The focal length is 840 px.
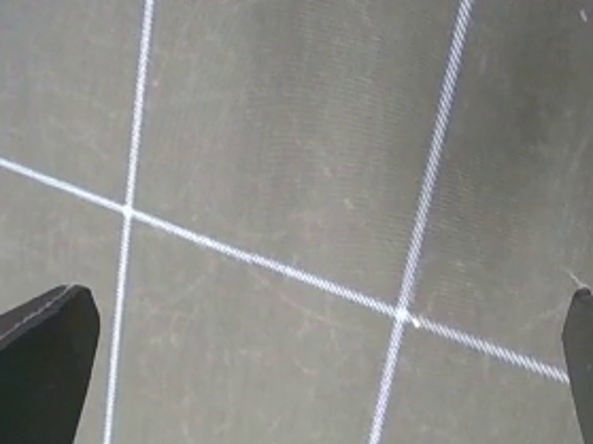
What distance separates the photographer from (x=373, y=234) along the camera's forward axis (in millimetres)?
246

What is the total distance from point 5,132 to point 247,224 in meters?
0.117

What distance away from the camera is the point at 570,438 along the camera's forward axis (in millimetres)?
224

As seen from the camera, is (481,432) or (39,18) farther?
(39,18)

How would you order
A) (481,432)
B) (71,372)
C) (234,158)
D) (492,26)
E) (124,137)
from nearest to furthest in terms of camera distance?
(71,372) < (492,26) < (481,432) < (234,158) < (124,137)

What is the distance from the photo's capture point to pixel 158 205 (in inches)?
11.42

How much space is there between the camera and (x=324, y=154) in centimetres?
25.0

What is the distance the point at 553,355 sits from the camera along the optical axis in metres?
0.222

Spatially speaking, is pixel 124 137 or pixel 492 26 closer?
pixel 492 26

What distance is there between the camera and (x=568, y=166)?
0.210 meters

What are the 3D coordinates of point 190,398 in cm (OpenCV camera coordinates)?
(-3.7, 6.3, 30.0)

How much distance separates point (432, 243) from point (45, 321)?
0.134m

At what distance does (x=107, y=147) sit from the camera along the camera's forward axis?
29.8 centimetres

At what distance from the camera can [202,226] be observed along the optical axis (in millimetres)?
281

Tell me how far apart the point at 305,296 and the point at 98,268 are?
0.296 ft

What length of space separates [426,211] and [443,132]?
0.076 ft

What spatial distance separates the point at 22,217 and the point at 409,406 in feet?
0.563

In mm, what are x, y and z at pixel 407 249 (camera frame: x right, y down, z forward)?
(32, 8, 241)

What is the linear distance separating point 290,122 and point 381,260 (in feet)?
0.165

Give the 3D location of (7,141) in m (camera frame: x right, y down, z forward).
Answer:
(-0.111, -0.031, 0.326)

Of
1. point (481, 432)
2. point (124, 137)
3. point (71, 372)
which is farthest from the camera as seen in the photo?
point (124, 137)

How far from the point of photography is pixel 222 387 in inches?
11.43

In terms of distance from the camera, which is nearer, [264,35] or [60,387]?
[60,387]
